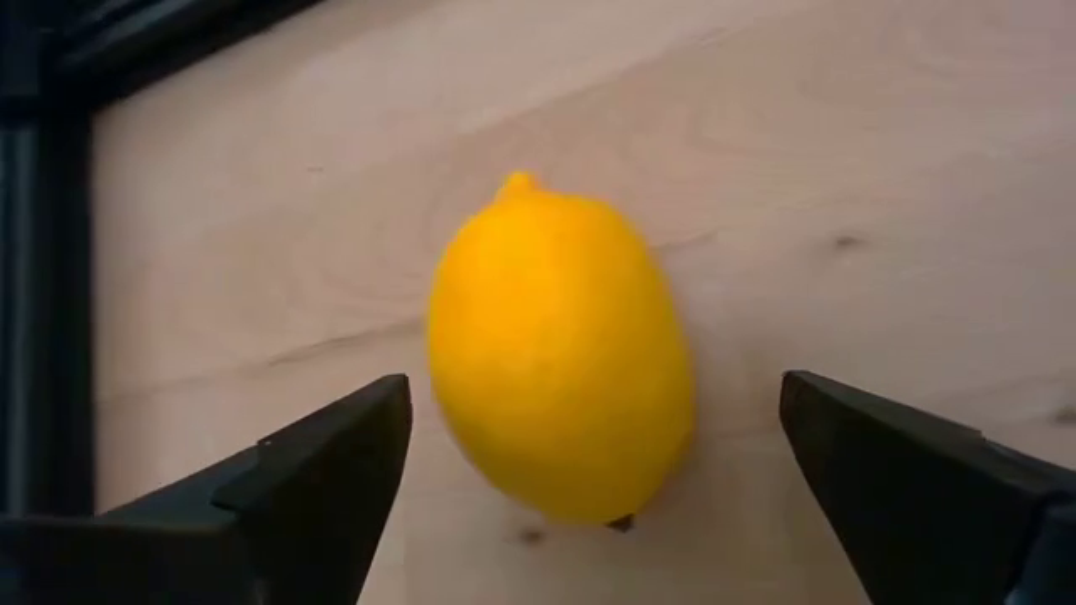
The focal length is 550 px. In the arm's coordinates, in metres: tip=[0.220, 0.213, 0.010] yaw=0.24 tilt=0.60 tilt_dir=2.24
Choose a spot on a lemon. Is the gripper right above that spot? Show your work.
Lemon: at (559, 345)
Going straight down, the gripper lands at: (592, 402)
Gap right in the image ≈ 0.000 m
Gap up in the image ≈ 0.008 m
Image right, in the arm's axes = (cos(yaw), sin(yaw)) = (cos(0.24), sin(0.24)) = (0.971, 0.238)
Image up, in the arm's axes = (-sin(yaw), cos(yaw)) = (-0.238, 0.971)
Move = gap right · image right + gap up · image up = 0.000 · (0.971, 0.238) + 0.008 · (-0.238, 0.971) = (-0.002, 0.008) m
New position = tip + move = (0.220, 0.213) + (-0.002, 0.008) = (0.218, 0.221) m
Length of the move = √((-0.002)² + 0.008²) = 0.008 m
Lined up (within 0.02 m)? 0.008 < 0.02, so yes
